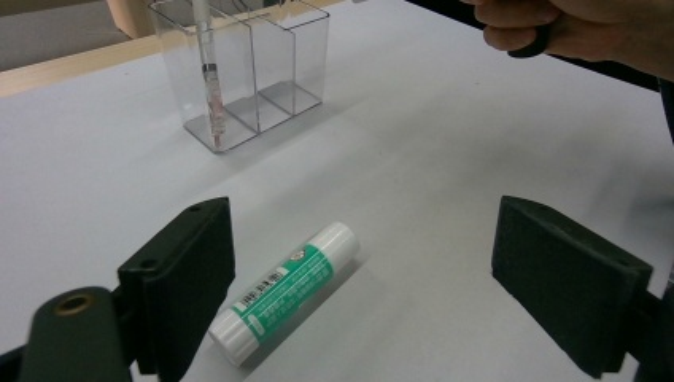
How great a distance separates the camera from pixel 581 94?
0.41 meters

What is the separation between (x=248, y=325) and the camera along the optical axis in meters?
0.17

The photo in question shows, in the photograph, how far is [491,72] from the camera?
435 millimetres

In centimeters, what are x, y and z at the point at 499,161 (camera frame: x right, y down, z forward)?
(14.8, -2.7, 31.3)

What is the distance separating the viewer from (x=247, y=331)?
0.556 feet

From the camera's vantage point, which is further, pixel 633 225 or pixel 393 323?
pixel 633 225

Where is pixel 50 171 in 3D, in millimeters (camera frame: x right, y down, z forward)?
(-216, -15, 258)

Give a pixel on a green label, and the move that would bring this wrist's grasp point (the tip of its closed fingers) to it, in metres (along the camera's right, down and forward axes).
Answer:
[283,290], offset (-0.038, 0.045, 0.071)

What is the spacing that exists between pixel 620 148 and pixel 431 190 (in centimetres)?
22.3

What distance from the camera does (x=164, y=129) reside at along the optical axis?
304 mm

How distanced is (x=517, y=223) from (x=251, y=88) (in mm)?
233

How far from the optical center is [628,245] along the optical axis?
25.8cm

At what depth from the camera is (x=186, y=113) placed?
286 millimetres

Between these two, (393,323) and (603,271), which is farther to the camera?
(393,323)

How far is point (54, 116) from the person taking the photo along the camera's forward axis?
30.3cm

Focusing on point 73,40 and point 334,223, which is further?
point 73,40

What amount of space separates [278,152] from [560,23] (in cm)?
22.0

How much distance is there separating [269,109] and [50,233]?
178 millimetres
